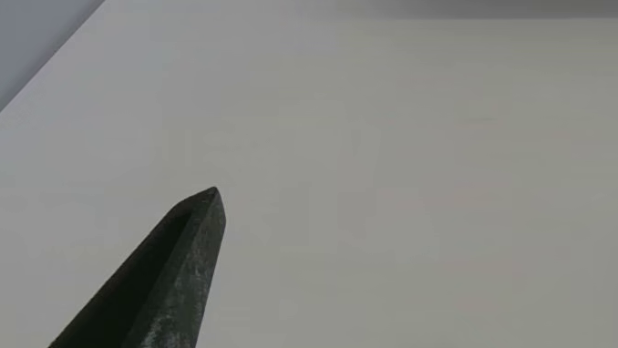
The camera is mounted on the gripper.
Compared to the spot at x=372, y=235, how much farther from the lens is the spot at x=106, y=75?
14.2 centimeters

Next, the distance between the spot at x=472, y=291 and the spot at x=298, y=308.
6.7 centimeters

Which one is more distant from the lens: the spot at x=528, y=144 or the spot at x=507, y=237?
The spot at x=528, y=144

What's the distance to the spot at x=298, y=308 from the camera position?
22.2 centimeters

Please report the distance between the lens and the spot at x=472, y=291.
21.8 centimeters

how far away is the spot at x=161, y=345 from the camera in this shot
9.0 centimeters

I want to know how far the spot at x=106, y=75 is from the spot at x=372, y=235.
22.4 centimeters

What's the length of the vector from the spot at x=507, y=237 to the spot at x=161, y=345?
18.1 centimeters

